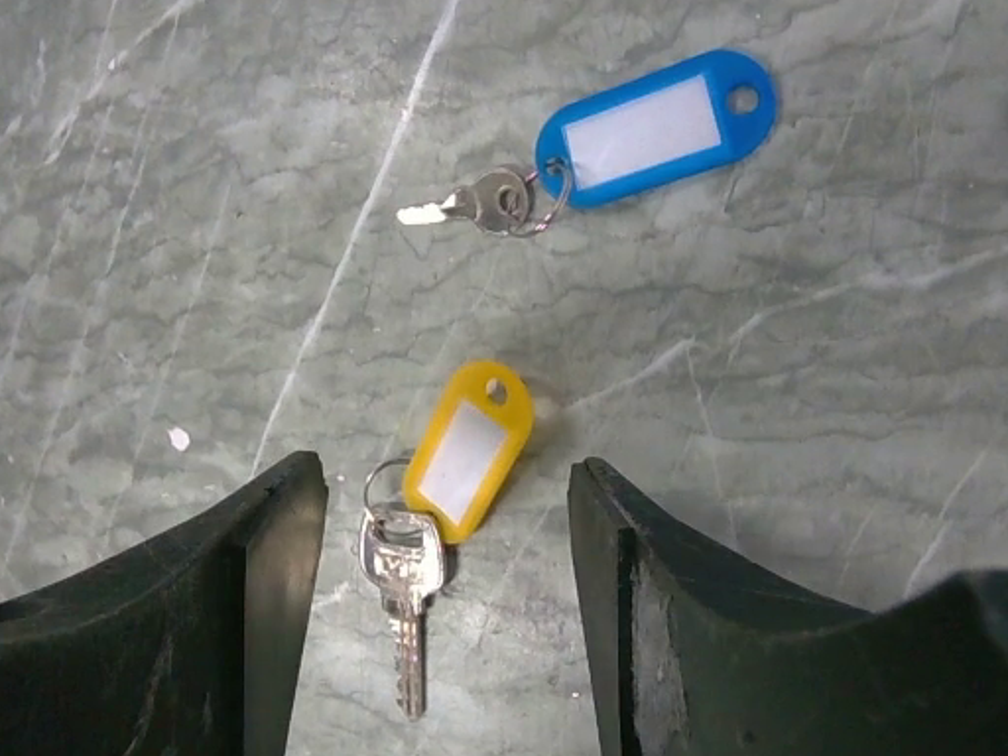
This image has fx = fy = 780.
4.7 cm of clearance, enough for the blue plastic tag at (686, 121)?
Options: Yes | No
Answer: Yes
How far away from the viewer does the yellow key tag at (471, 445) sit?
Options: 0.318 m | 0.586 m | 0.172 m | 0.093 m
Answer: 0.172 m
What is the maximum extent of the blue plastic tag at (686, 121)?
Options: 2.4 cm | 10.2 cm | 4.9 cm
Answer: 4.9 cm
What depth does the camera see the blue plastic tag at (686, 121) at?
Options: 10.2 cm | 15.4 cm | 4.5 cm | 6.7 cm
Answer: 15.4 cm
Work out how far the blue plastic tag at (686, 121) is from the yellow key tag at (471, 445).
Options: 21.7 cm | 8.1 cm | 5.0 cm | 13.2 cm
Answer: 8.1 cm
